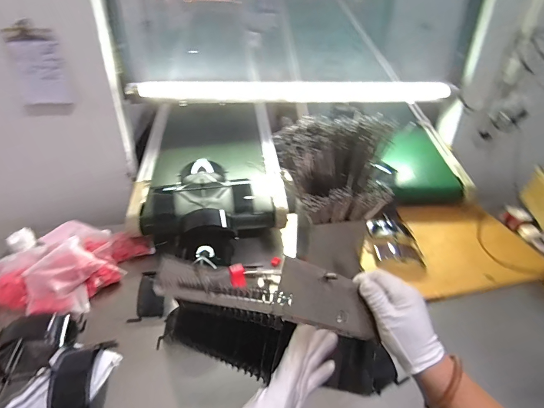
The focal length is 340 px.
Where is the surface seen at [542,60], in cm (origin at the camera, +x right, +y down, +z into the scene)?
(101.7, -53.9, 126.9)

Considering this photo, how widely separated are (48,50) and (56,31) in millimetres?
64

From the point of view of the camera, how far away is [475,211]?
3.878 feet

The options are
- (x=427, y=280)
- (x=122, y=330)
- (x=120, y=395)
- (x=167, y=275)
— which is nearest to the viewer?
(x=167, y=275)

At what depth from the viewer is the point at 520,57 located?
1278 mm

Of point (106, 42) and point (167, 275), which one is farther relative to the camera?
point (106, 42)

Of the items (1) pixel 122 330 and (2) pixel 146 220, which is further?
(2) pixel 146 220

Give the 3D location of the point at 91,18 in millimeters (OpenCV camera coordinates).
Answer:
(-558, -571, 1037)

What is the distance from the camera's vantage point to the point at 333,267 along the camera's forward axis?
990 millimetres

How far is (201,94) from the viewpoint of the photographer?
124.4 cm

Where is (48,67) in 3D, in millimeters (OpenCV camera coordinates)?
(-712, -436, 1070)

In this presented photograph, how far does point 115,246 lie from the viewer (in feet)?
3.23

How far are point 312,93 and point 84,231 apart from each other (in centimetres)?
88.4

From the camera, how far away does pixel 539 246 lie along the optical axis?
112.2cm

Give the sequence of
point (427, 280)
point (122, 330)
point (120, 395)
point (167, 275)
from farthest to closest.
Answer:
1. point (427, 280)
2. point (122, 330)
3. point (120, 395)
4. point (167, 275)

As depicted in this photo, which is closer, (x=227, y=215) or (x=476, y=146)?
(x=227, y=215)

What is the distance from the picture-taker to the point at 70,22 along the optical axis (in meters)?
1.03

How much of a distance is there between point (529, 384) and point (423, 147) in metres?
0.85

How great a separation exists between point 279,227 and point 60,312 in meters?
0.61

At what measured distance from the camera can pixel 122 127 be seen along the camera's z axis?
4.001ft

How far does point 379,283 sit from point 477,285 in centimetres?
73.4

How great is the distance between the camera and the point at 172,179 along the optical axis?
1149 mm

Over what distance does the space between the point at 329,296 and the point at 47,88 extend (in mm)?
1178
